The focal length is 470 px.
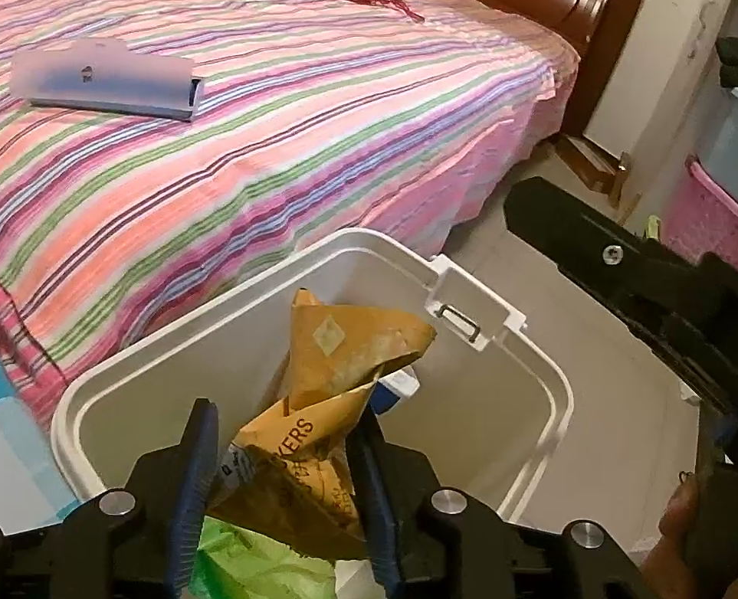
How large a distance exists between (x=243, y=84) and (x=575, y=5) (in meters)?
1.80

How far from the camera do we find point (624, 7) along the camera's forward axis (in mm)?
1465

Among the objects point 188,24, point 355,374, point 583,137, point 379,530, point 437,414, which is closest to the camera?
point 379,530

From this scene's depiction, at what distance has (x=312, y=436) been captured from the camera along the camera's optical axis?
0.10m

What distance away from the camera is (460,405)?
0.956 ft

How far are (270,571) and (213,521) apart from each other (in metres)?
0.05

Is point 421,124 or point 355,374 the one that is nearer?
point 355,374

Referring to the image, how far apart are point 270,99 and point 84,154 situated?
179mm

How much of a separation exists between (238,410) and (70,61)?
0.28m

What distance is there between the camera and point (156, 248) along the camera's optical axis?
0.849 ft

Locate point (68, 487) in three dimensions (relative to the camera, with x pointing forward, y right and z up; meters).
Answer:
(0.137, -0.107, -0.070)

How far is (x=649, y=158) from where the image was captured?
1.35m

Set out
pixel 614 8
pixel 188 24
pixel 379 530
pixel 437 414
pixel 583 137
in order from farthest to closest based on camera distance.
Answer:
pixel 583 137
pixel 614 8
pixel 188 24
pixel 437 414
pixel 379 530

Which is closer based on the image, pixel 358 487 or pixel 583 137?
pixel 358 487

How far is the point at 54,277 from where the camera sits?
0.717 feet

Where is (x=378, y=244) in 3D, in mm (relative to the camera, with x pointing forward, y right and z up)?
(285, 6, 33)

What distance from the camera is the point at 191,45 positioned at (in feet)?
1.43

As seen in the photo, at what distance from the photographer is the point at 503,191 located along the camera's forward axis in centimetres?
141.8

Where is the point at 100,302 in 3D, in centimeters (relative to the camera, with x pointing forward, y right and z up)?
(22.8, -14.5, -0.2)

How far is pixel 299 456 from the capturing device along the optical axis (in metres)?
0.10

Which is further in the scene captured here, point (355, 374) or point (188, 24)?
point (188, 24)

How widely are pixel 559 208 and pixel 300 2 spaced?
2.692 ft

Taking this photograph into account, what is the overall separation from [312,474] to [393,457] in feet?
0.07
